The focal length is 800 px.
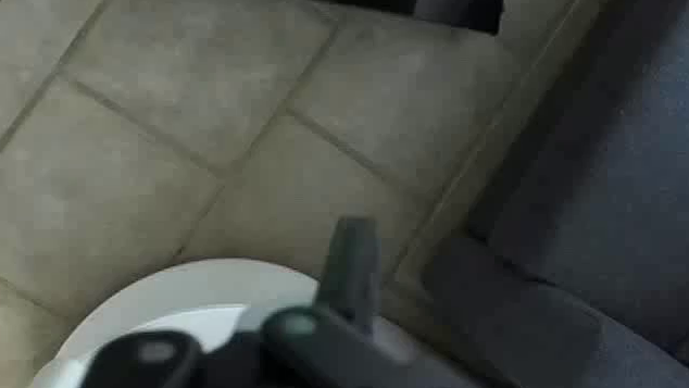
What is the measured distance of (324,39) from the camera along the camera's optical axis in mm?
1312

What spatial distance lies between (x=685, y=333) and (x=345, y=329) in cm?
98.1

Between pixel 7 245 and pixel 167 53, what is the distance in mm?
383

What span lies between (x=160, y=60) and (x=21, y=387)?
56.1 centimetres

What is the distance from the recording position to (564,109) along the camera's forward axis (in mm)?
1076

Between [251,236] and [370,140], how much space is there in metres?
0.252

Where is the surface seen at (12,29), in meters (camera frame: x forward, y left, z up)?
(1.258, 0.494, 0.248)

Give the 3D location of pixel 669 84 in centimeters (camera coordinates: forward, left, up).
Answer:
(93.6, -39.9, 13.5)

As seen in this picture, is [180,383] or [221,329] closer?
[180,383]

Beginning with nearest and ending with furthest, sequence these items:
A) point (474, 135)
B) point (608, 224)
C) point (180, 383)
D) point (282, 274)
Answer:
point (180, 383), point (608, 224), point (282, 274), point (474, 135)

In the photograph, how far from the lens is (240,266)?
1263 mm

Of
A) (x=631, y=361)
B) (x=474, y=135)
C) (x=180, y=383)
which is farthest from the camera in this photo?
(x=474, y=135)

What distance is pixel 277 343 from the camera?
11.4 cm

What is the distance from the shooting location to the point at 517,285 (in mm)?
1070

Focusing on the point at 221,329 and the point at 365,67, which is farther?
the point at 365,67

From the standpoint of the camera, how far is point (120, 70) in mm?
1284

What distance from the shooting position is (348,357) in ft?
0.358

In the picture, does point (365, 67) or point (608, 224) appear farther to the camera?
point (365, 67)

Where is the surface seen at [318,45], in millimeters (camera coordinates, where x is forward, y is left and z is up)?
(1313, 40, 245)

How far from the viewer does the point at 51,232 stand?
1310mm

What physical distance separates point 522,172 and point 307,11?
0.445m

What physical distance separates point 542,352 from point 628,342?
11.1cm

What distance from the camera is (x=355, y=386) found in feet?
0.315
